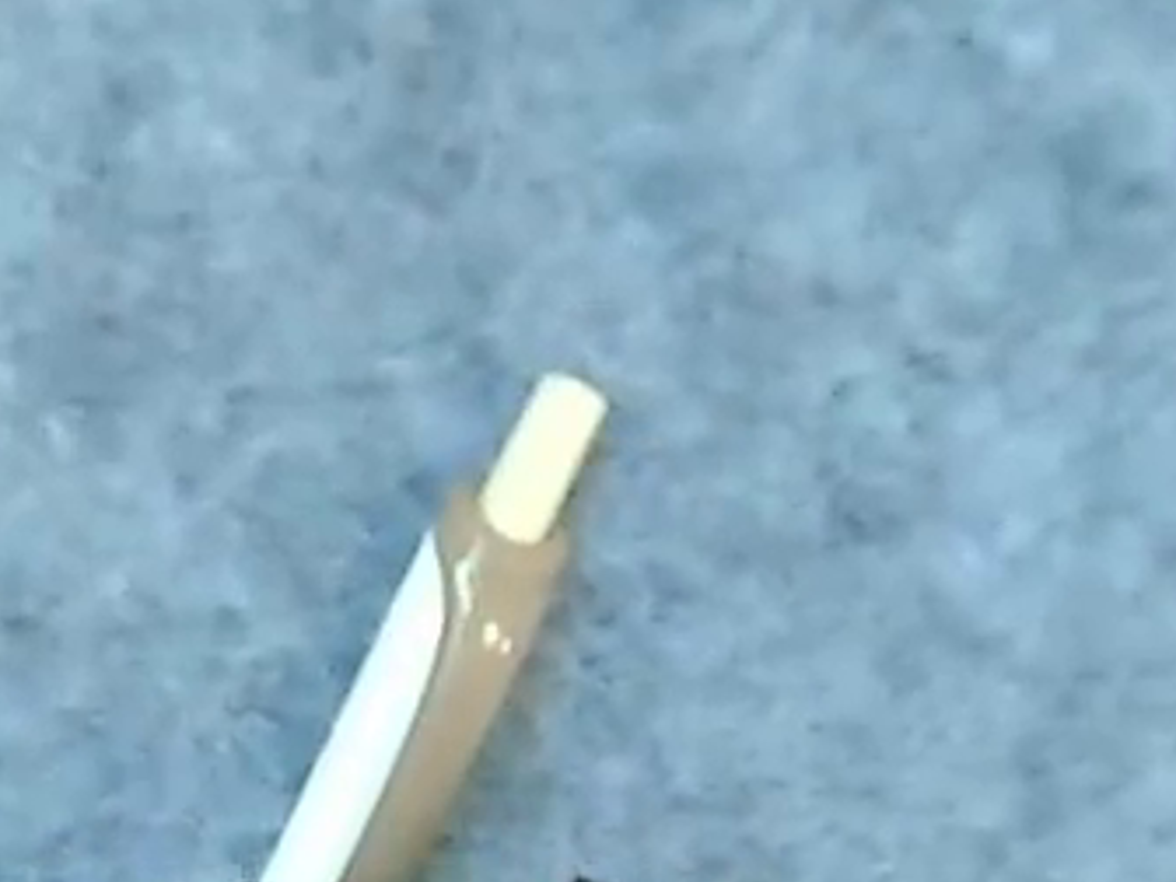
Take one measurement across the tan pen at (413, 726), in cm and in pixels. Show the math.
Actual size ≈ 1.2 cm
Edges: (349, 695), (474, 756)
Apparent size = √((474 − 349)² + (756 − 695)²) = 139 px
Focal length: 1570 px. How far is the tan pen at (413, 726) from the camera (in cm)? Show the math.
Distance from the camera = focal length × actual size / apparent size = 1570 × 1.2 / 139 = 13.6 cm
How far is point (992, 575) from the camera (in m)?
0.131
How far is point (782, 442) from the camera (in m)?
0.126
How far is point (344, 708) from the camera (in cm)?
13.3
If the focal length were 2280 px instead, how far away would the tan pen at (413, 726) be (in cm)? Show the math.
Distance from the camera = focal length × actual size / apparent size = 2280 × 1.2 / 139 = 19.7 cm
